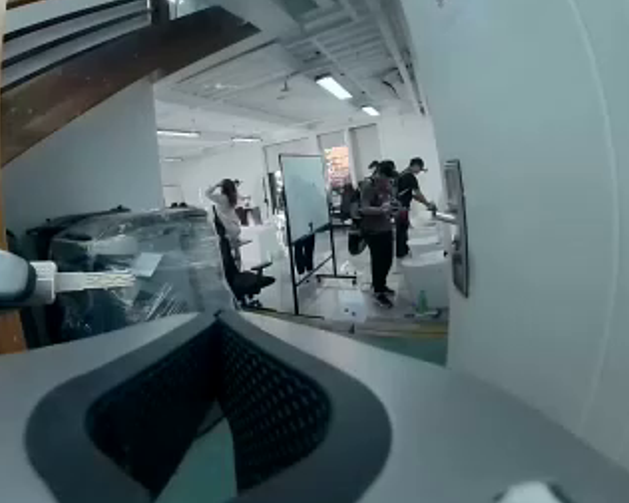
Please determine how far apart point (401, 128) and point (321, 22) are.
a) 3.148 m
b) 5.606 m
a) 3.148 m
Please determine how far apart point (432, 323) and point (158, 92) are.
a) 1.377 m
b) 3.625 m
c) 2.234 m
b) 3.625 m
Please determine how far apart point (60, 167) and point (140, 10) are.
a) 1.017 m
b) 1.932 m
b) 1.932 m
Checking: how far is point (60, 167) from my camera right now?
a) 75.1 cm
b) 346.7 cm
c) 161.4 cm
c) 161.4 cm
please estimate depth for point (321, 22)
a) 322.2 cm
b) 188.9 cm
b) 188.9 cm
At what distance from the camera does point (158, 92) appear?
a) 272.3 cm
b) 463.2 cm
a) 272.3 cm
